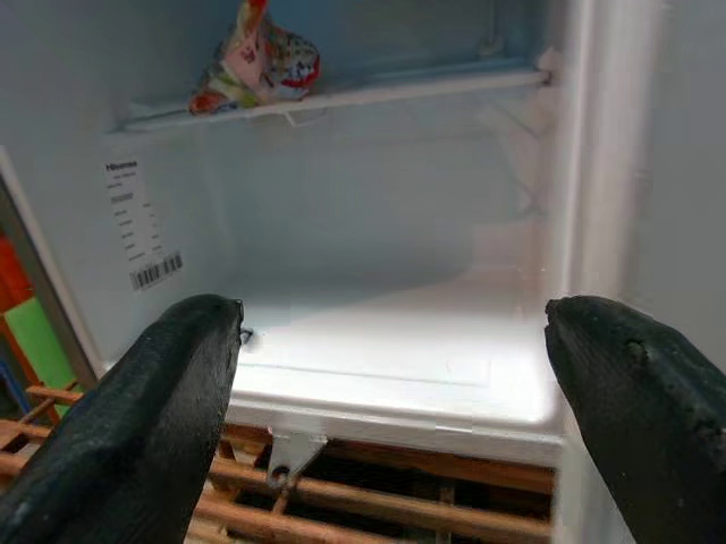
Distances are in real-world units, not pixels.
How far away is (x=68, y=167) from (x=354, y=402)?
10.79 inches

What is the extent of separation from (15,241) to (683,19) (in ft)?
1.314

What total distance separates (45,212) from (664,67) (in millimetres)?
372

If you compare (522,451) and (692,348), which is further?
(522,451)

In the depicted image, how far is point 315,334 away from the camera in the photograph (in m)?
0.376

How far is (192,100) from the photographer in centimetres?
33.8

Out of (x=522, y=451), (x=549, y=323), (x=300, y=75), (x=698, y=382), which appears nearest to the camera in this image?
(x=698, y=382)

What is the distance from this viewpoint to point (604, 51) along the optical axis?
0.508ft

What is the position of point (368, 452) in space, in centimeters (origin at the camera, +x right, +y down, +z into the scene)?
(0.4, 12.6, 31.1)

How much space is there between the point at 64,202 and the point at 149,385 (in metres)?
0.343

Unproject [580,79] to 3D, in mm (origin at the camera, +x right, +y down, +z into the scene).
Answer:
(80, -69, 168)

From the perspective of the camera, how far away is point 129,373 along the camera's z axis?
0.066 m

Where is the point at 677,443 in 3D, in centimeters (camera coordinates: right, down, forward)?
(4.3, 2.4, 6.3)

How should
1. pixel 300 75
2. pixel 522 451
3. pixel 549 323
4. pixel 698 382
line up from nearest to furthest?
pixel 698 382 < pixel 549 323 < pixel 522 451 < pixel 300 75

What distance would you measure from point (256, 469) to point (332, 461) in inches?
2.03

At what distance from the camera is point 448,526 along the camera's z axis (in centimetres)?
25.8

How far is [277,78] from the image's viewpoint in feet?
1.177

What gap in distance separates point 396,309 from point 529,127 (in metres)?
0.190

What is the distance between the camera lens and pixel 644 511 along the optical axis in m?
0.070

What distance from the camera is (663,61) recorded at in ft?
0.470

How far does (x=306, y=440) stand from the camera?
1.035ft

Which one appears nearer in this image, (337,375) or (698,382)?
(698,382)

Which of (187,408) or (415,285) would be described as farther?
(415,285)
